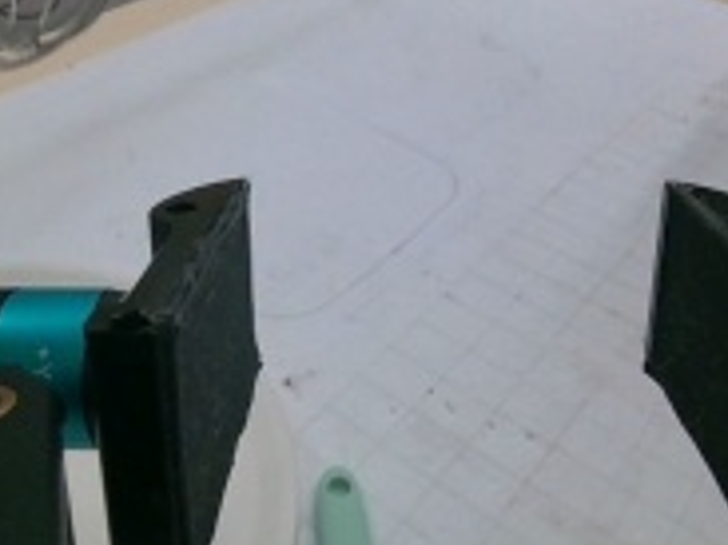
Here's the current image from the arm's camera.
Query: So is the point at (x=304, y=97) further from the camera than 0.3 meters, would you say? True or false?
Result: true
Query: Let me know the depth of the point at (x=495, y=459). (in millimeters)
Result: Looks like 304 millimeters.
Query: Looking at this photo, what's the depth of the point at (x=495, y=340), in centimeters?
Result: About 34.6 centimeters.
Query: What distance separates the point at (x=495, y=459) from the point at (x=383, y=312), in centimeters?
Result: Estimated: 7.8 centimeters.
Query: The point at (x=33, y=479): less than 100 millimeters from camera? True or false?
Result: true
